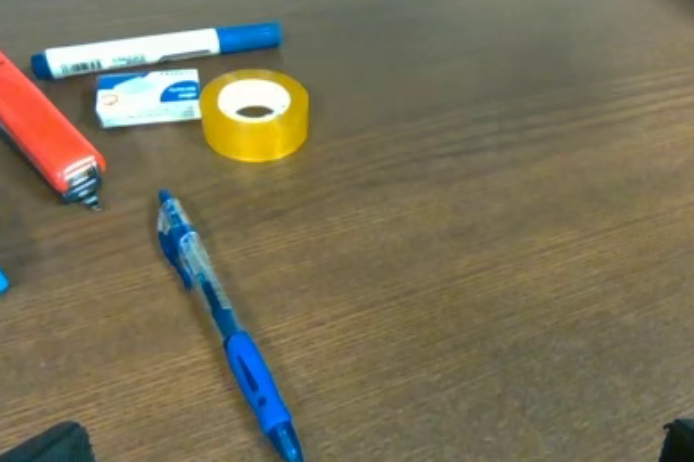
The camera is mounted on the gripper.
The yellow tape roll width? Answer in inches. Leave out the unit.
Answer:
2
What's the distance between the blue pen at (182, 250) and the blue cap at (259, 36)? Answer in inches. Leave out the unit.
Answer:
6
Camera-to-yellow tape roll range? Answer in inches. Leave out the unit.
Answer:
12
